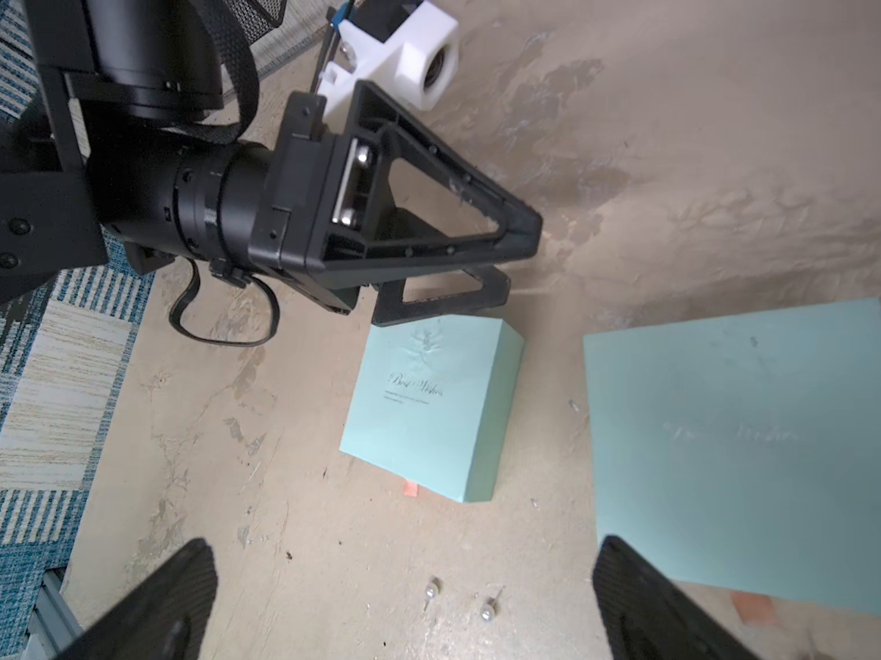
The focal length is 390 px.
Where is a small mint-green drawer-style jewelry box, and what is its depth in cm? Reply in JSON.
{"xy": [432, 415], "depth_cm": 22.9}
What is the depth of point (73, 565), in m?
0.53
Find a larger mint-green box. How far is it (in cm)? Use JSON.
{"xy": [766, 444], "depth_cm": 14.0}
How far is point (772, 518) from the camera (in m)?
0.13
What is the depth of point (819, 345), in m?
0.14
